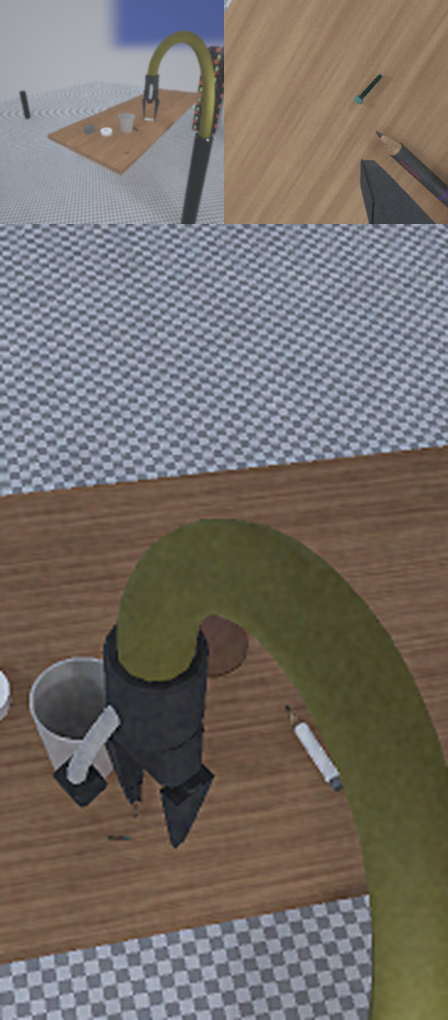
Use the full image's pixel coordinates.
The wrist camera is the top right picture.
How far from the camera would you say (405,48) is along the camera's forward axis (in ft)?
0.685

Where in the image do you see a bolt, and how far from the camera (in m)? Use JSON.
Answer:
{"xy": [367, 90], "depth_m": 0.212}

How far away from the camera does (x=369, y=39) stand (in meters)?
0.206

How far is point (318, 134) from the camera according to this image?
22.2 cm

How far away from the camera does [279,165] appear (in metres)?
0.226

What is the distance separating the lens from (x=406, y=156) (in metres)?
0.219

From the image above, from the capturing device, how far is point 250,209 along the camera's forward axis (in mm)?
234

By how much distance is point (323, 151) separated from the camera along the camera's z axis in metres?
0.225

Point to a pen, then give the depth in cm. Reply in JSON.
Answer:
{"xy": [447, 196], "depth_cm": 22.8}

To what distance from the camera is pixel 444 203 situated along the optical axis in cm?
23.1
